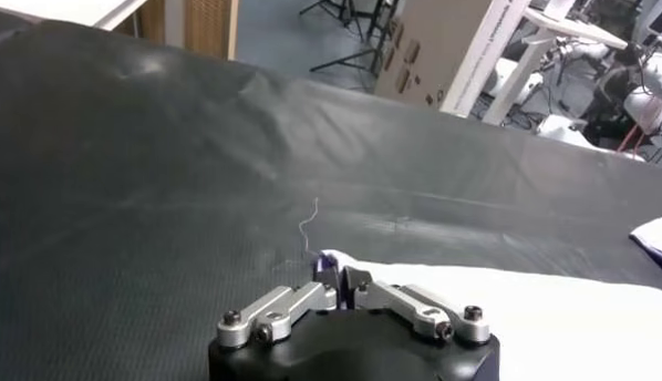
| the T-shirt at (549, 316) camera distance | 258 mm |
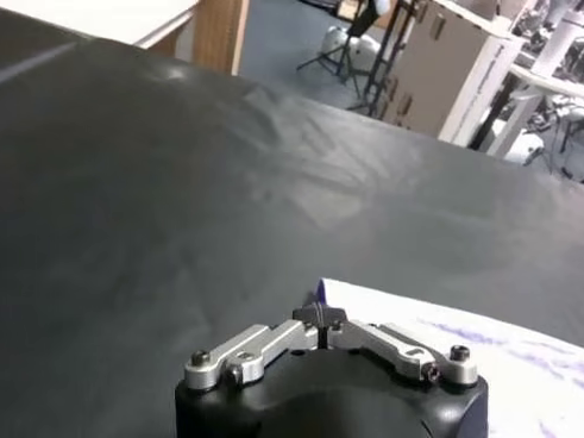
| the shirt at (541, 376) camera distance | 251 mm |
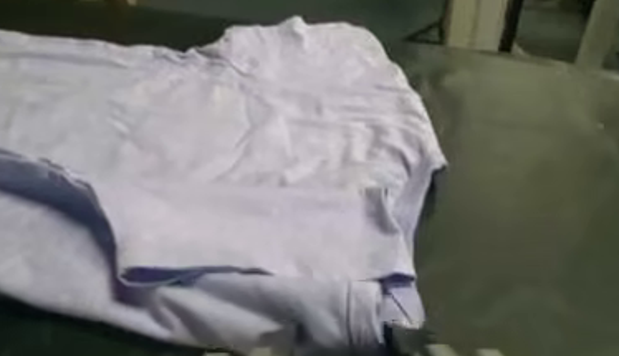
| the shirt at (148, 179) camera distance | 345 mm |
